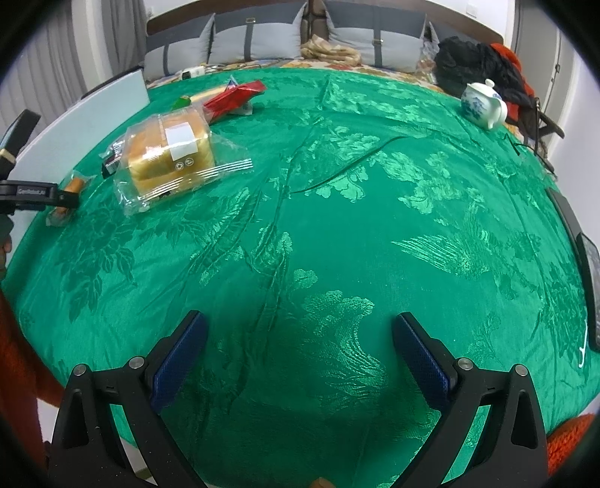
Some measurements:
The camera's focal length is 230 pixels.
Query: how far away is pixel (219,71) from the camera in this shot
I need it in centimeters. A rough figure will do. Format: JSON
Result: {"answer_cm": 83}
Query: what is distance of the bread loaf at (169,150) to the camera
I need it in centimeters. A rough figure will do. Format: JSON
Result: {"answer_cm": 14}
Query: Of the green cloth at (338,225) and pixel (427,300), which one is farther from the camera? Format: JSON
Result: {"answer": "green cloth at (338,225)"}
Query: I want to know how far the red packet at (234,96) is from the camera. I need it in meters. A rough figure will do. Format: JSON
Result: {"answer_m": 0.23}
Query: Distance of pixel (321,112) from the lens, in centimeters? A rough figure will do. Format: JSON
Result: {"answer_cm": 26}
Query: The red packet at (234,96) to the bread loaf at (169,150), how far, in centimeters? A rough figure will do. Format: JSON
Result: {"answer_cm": 15}
